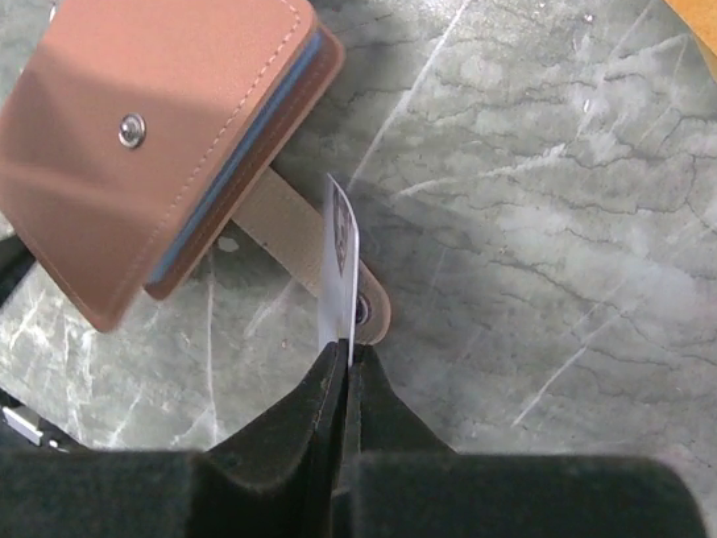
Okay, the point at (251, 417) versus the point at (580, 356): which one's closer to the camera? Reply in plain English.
Between the point at (251, 417) and the point at (580, 356), the lens is nearest to the point at (580, 356).
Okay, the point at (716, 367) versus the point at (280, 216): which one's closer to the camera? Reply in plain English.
Between the point at (716, 367) and the point at (280, 216), the lens is nearest to the point at (716, 367).
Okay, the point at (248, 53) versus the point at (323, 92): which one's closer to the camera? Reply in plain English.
Between the point at (248, 53) and the point at (323, 92), the lens is nearest to the point at (248, 53).
